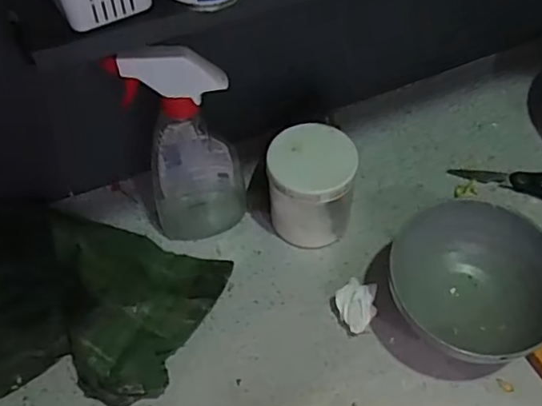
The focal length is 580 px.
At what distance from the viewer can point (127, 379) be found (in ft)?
1.627

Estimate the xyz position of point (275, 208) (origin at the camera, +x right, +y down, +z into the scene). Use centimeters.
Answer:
(0.6, 0.6, 61.6)

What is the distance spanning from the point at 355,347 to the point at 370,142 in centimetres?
26.5

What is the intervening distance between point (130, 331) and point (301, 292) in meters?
0.172

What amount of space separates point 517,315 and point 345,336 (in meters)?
0.165

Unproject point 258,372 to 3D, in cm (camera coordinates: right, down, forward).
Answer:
(-1.2, 15.9, 54.0)

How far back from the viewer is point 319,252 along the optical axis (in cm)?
61.8

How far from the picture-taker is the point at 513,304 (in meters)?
0.534

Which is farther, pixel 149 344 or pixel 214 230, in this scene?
pixel 214 230

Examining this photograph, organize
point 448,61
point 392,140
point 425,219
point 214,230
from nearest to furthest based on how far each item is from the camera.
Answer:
point 425,219, point 214,230, point 392,140, point 448,61

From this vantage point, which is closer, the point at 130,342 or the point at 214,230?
the point at 130,342

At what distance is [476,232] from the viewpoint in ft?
1.832

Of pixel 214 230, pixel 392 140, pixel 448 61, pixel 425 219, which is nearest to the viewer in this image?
pixel 425 219

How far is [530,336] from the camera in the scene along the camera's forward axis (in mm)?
519

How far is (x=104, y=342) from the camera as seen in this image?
50.8 cm

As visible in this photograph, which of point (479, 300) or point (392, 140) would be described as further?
point (392, 140)

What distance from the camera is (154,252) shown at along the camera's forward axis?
0.613 m

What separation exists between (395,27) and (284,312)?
433mm

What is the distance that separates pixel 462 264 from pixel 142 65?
1.150 ft

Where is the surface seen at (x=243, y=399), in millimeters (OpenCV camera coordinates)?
(-24, 180, 525)

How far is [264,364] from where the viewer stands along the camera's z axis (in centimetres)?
54.5

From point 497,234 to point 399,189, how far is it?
141 mm

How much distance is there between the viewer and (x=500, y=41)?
82.0 centimetres
